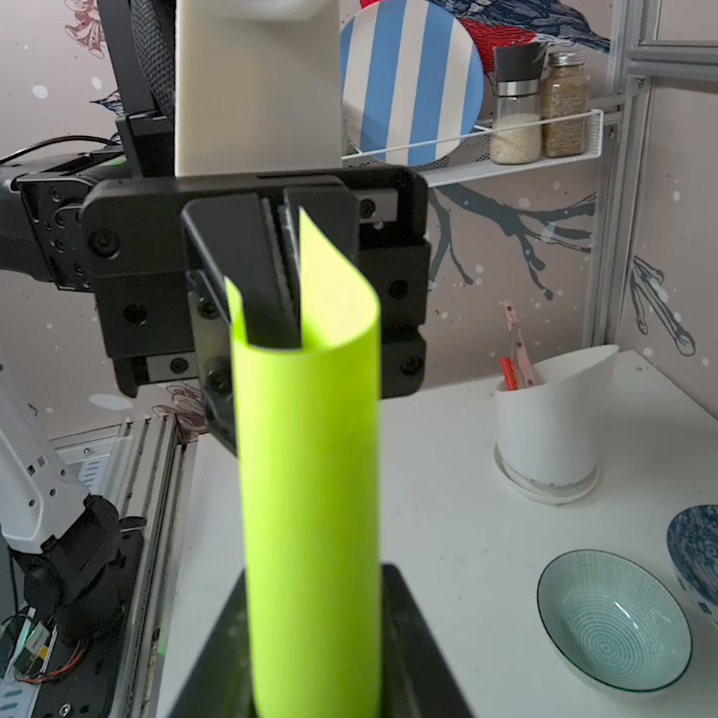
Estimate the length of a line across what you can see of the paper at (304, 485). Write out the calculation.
Physical size: about 1.5 cm
Edges: (242, 490), (377, 481)
Size in the image = sqrt((377 - 242)^2 + (490 - 481)^2) = 135 px
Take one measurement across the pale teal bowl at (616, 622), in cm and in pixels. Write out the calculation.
Physical size: about 10.3 cm
Edges: (572, 665), (654, 577)
Size in the image = sqrt((654 - 572)^2 + (665 - 577)^2) = 120 px
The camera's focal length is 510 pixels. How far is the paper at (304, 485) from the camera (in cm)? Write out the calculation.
Distance from the camera = focal length * physical size / size in the image = 510 * 1.5 / 135 = 5.7 cm
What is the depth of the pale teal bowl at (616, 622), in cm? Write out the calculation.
Distance from the camera = focal length * physical size / size in the image = 510 * 10.3 / 120 = 43.8 cm
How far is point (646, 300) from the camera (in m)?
0.772
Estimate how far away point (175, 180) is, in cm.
14.7
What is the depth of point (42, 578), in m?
0.467
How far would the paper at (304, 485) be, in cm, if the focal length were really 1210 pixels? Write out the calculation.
Distance from the camera = focal length * physical size / size in the image = 1210 * 1.5 / 135 = 13.4 cm
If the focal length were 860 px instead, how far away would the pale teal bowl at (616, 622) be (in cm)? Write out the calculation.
Distance from the camera = focal length * physical size / size in the image = 860 * 10.3 / 120 = 73.8 cm
